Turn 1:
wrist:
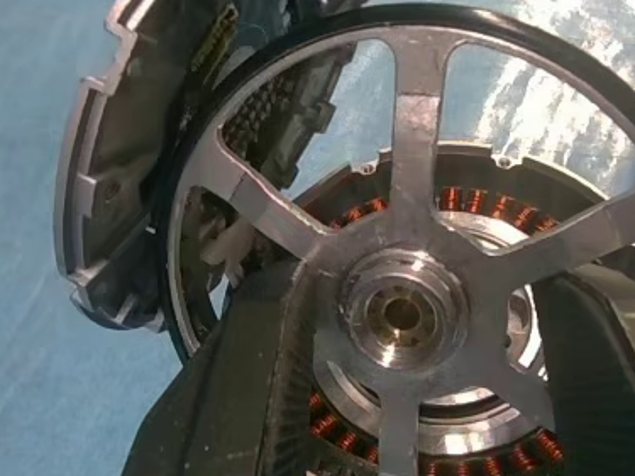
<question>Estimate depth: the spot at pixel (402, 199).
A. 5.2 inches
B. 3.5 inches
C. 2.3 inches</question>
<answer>B</answer>
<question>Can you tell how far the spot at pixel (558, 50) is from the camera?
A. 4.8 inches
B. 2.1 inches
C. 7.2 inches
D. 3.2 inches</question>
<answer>D</answer>
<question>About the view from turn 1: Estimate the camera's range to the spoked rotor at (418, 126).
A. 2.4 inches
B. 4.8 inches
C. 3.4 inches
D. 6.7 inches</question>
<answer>C</answer>
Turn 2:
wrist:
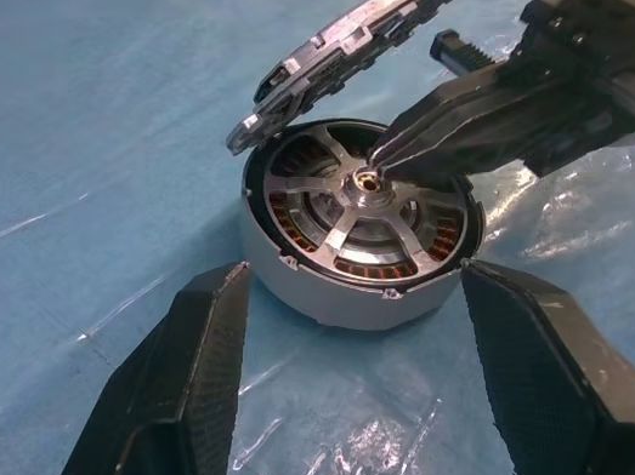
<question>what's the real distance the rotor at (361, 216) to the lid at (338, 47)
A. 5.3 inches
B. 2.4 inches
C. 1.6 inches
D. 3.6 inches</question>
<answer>B</answer>
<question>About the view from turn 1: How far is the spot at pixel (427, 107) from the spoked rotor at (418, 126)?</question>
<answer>0.1 inches</answer>
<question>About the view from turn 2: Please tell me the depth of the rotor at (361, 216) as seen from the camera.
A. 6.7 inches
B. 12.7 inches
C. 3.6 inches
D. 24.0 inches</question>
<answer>A</answer>
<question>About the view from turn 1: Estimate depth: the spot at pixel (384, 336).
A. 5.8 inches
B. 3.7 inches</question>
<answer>B</answer>
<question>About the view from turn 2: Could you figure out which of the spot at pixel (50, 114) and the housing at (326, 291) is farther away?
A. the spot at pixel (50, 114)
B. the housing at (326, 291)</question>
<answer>A</answer>
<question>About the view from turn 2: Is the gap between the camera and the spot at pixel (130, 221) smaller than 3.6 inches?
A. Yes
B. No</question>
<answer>B</answer>
